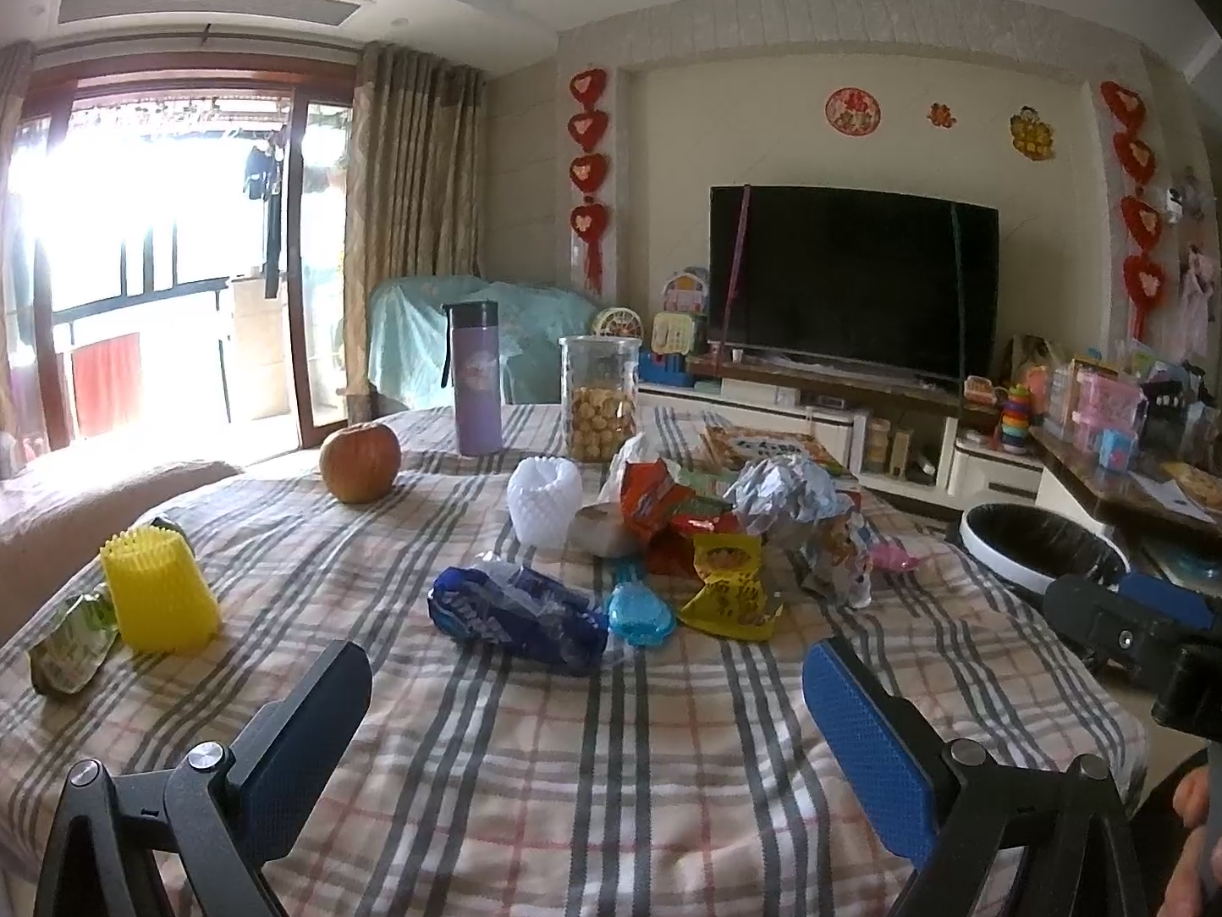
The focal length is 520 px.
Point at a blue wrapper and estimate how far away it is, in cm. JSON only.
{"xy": [494, 603], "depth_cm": 28.4}
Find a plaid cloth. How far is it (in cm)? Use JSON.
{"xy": [649, 832], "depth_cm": 18.5}
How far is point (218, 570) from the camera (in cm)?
35.6
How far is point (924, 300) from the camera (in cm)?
153.2
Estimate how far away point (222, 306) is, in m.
2.827
